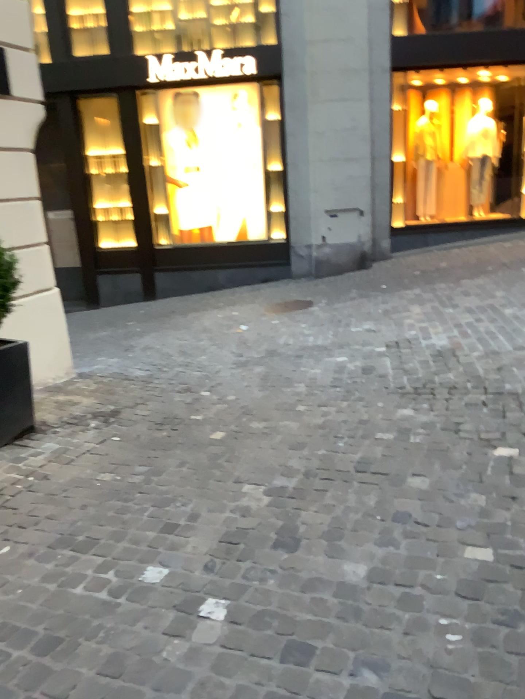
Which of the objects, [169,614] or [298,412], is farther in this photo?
[298,412]

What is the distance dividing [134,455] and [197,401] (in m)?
0.95

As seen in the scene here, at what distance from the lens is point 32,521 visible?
2623 millimetres

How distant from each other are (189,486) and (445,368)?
2.36 m

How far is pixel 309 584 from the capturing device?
6.40 ft

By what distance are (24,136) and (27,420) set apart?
7.26 ft

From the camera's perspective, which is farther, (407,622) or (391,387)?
(391,387)

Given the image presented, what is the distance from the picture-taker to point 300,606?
6.06 feet

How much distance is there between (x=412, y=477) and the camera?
263 cm

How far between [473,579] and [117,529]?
4.64 ft

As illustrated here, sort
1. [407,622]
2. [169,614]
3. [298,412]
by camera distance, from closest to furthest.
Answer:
[407,622], [169,614], [298,412]

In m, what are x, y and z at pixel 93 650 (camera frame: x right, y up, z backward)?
(-0.51, -0.94, -1.75)

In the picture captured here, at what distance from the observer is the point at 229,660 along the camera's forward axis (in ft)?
5.31

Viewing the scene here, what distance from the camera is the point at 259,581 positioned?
6.54 ft

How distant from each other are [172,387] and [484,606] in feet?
10.3

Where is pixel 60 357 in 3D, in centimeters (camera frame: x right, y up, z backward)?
(-155, -12, -444)

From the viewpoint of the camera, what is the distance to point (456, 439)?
3.03m

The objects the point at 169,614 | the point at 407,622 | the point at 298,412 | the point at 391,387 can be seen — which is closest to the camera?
the point at 407,622

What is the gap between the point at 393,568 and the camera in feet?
6.52

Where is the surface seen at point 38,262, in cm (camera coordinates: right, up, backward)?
(-148, 53, -383)

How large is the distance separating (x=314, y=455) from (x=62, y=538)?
4.18 ft

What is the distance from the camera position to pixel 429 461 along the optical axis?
279 centimetres
